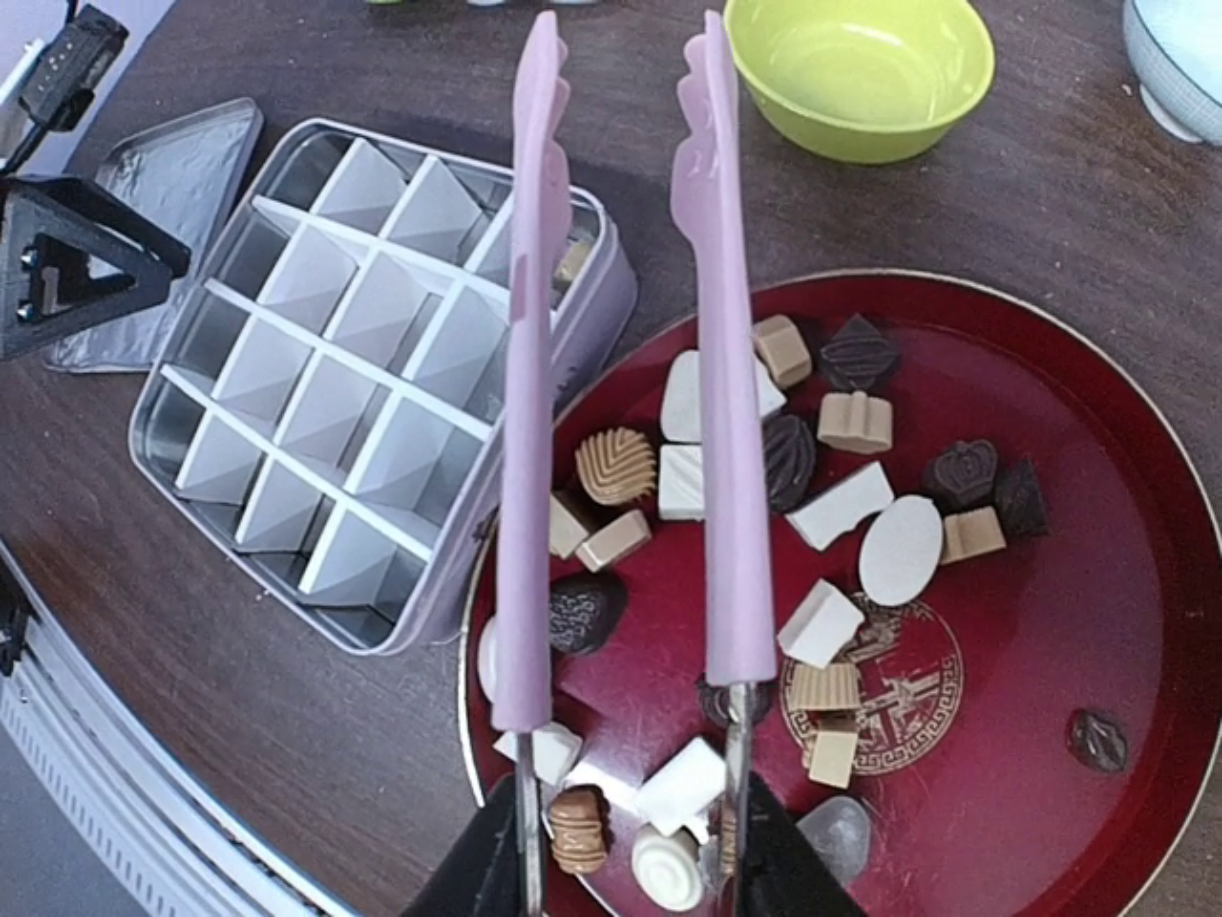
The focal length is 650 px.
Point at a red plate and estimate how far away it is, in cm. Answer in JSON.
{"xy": [1093, 616], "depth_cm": 20.1}
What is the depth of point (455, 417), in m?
0.216
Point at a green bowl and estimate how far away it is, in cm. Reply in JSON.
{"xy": [863, 81], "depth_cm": 25.2}
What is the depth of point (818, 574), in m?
0.227
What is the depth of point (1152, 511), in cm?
20.0
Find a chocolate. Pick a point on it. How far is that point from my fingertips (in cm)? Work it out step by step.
Where the fingertips would meet: pixel (631, 800), depth ≈ 9.2 cm
Chocolate: pixel (587, 602), depth ≈ 22.6 cm
Forward = object depth - fingertip depth = 22.6 - 9.2 = 13.4 cm
Right of the fingertips ≈ -1.4 cm
Down from the fingertips ≈ -0.2 cm
Total distance = √(forward² + right² + down²) = √(13.4² + (-1.4)² + (-0.2)²) = 13.5 cm
